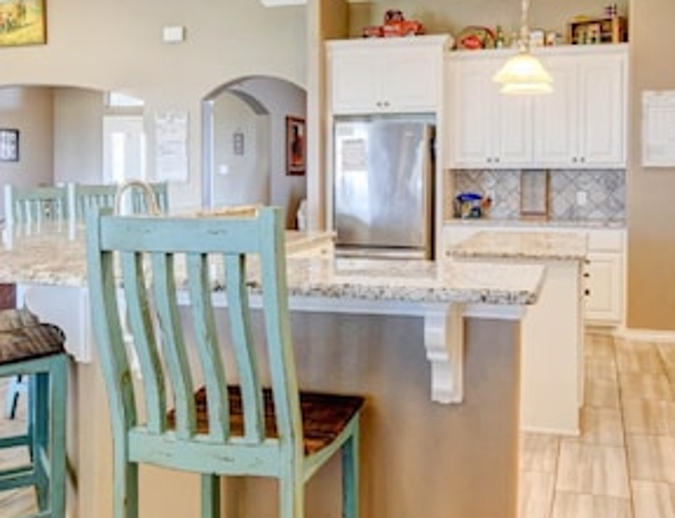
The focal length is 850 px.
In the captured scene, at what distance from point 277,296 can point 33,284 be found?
115 centimetres

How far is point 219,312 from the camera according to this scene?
2224 millimetres

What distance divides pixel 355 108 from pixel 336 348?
178 inches

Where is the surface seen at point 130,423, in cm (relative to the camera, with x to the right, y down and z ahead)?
(-43, 33, 172)

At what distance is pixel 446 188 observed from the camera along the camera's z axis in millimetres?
6629

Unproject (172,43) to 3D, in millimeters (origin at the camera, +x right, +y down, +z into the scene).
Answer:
(-1508, -1966, 7454)

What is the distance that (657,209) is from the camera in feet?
20.4

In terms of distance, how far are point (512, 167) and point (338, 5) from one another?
1.87m

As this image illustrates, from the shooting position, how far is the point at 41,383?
2.88m

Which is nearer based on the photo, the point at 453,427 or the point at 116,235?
the point at 116,235

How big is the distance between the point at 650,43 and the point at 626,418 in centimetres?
289

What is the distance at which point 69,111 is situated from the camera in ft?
38.1

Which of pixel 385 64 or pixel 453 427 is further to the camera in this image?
pixel 385 64

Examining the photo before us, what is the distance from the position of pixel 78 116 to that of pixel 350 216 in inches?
259

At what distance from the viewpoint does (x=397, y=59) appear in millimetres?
6382

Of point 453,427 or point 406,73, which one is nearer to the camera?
point 453,427

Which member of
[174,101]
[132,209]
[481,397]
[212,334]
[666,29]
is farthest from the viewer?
[174,101]

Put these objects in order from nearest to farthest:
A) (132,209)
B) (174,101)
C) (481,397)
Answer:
(481,397) < (132,209) < (174,101)

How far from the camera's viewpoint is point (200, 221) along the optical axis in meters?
1.51

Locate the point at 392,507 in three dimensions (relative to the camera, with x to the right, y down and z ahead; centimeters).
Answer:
(13, 60, 214)

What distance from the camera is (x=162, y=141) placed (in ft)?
25.0

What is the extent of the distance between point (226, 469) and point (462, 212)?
537cm

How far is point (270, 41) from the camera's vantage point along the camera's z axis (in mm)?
7227
